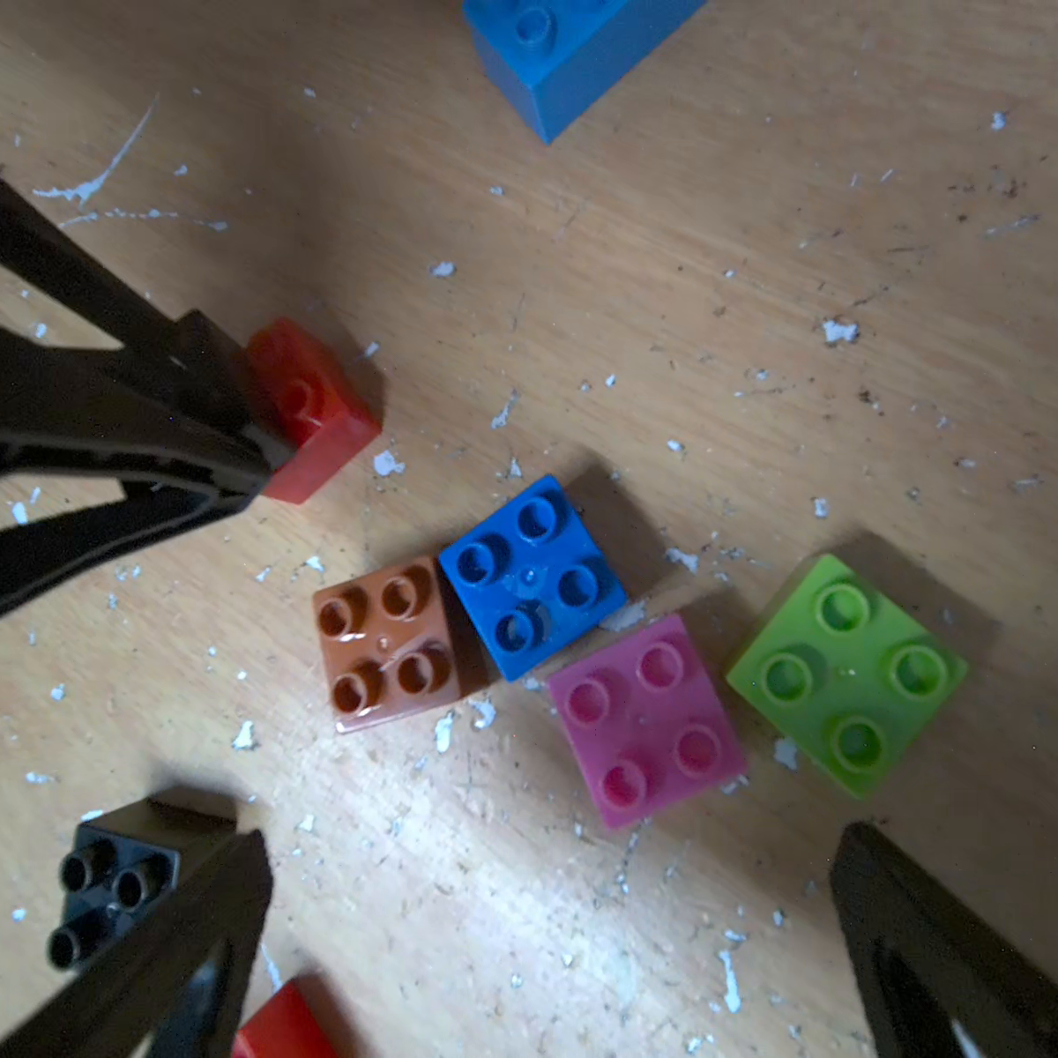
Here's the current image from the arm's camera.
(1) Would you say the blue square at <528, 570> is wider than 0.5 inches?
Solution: Yes.
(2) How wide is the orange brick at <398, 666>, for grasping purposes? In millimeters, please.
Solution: 31 millimeters.
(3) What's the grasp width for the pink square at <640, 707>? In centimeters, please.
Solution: 3.1 centimeters.
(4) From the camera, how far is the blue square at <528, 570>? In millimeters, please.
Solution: 128 millimeters.
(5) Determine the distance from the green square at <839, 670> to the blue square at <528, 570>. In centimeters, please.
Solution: 6.4 centimeters.
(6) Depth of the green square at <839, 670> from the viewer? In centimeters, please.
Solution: 11.3 centimeters.
